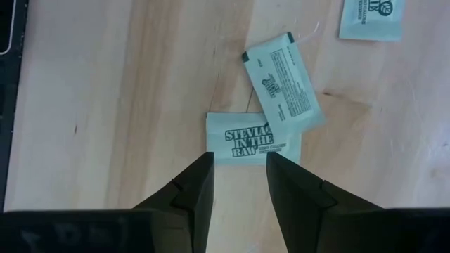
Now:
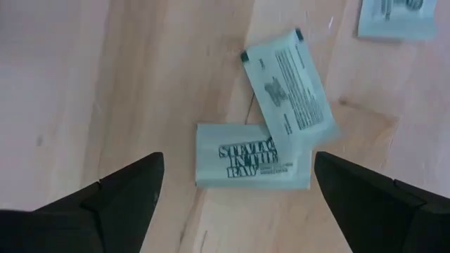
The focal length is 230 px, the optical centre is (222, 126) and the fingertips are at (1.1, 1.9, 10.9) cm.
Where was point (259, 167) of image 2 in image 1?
[258, 147]
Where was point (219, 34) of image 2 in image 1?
[223, 38]
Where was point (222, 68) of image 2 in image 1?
[226, 67]
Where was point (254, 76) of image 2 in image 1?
[253, 73]
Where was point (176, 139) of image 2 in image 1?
[189, 126]
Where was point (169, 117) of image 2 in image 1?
[182, 107]
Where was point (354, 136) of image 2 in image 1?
[336, 121]
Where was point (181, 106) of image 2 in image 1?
[192, 99]
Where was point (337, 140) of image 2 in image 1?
[323, 124]
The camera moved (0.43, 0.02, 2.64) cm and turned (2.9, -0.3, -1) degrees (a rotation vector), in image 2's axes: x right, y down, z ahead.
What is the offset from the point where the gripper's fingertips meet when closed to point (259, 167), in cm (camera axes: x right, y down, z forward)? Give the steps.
Same point in image 1: (258, 147)
Lens distortion: small
Without the rotation = (258, 147) rotated by (-2.9, 0.3, 1) degrees = (259, 159)
Disparity in y = 159 − 167 = -8 px, too small to triangulate
Estimated depth ≈ 12.6 cm
Right of the camera = (x − centre x) × depth ÷ focal length = (259 − 222) × 12.6 ÷ 230 = 2.0 cm
Down from the camera = (y − centre y) × depth ÷ focal length = (167 − 126) × 12.6 ÷ 230 = 2.2 cm
Offset = (right, down, depth) − fingertips = (2.0, 2.2, 12.6) − (1.1, 1.9, 10.9) = (0.9, 0.3, 1.7) cm
Is that point where the fingertips would close? maybe
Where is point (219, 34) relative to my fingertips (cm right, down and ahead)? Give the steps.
Same point in image 1: (223, 38)
Lens distortion: small
Without the rotation = (223, 38) rotated by (-2.9, 0.3, 1) degrees = (226, 51)
Disparity in y = 51 − 34 = 17 px
Pixels from centre = 51 − 126 = -75 px
Depth = (focal length × move down − pixels from centre × move ahead) ÷ disparity = (230 × 0.02 − (-75) × 2.64) ÷ 17 = (4.6 − (-198)) ÷ 17 = 202.6 ÷ 17 = 11.9 cm
Right of the camera = (x − centre x) × depth ÷ focal length = (219 − 222) × 11.9 ÷ 230 = -0.2 cm
Down from the camera = (y − centre y) × depth ÷ focal length = (34 − 126) × 11.9 ÷ 230 = -4.8 cm
Offset = (right, down, depth) − fingertips = (-0.2, -4.8, 11.9) − (1.1, 1.9, 10.9) = (-1.3, -6.7, 1.0) cm
Is that point where the fingertips would close? no
